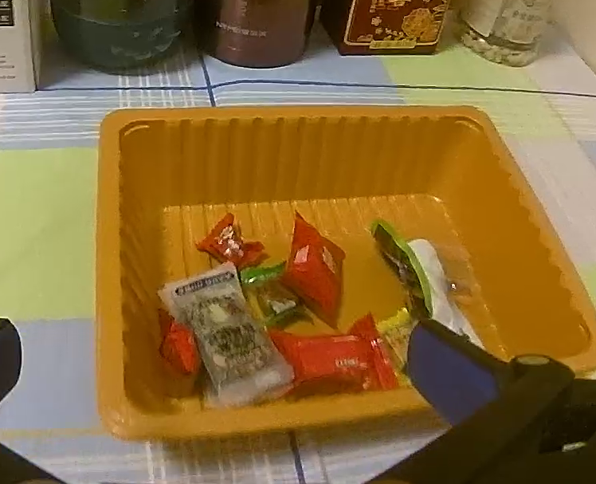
nearer item, the surface at [108, 370] vs the surface at [66, 212] - the surface at [108, 370]
the surface at [210, 68] z distance from camera - 0.502 meters
depth at the surface at [436, 21] - 0.543 meters
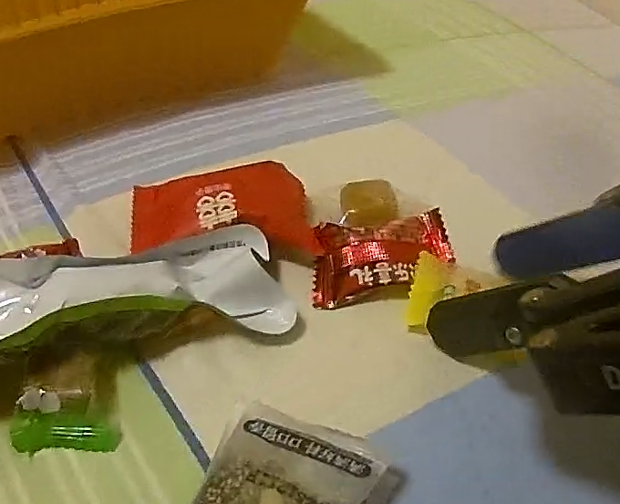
nearer item, the surface at [609, 158] vs the surface at [288, 360] - the surface at [288, 360]
the surface at [214, 232] z distance from camera - 0.227 meters
depth at the surface at [227, 58] - 0.341 meters
